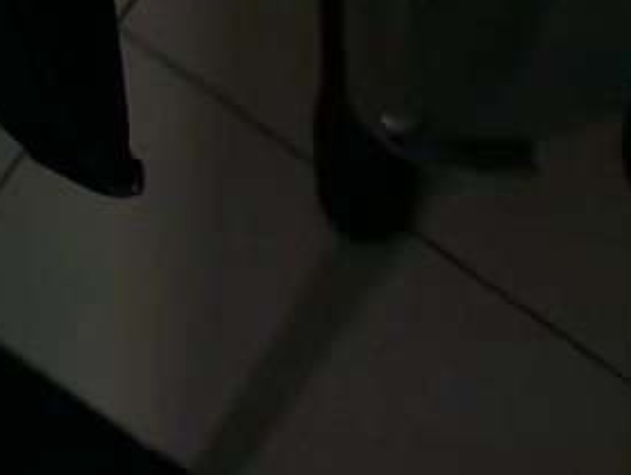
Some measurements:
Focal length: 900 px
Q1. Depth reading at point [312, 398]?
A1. 24.1 inches

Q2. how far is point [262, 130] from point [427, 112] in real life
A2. 13.5 inches

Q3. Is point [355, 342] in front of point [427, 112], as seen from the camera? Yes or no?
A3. no

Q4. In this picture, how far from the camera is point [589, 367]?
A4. 24.1 inches

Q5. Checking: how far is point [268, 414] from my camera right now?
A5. 24.1 inches

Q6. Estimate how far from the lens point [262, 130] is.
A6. 24.8 inches

